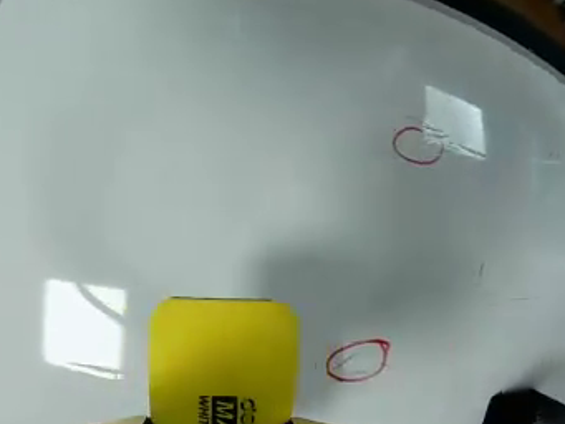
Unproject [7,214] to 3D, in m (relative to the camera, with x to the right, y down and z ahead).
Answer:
(-0.189, -0.006, 0.190)

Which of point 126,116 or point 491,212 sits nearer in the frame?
point 126,116

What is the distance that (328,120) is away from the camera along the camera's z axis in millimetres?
232

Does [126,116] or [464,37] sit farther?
[464,37]

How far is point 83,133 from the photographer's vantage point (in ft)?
0.675

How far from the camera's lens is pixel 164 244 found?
0.672ft

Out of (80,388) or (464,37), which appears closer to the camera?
(80,388)

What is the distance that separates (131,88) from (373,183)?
175mm

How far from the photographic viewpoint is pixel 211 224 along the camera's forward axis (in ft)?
0.692

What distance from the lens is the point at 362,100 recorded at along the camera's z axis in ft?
0.780

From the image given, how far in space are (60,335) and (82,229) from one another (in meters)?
0.074

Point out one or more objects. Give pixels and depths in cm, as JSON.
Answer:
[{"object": "eraser", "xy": [224, 365], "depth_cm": 9.2}, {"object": "whiteboard", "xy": [176, 115], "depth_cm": 21.7}]

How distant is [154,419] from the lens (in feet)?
0.277

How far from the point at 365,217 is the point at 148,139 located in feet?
0.489

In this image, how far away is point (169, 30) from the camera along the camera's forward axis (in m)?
0.225

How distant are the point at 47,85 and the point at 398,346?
0.316 metres

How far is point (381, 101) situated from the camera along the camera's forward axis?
0.240 metres

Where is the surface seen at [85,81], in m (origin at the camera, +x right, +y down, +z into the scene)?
(-0.135, -0.100, 0.211)
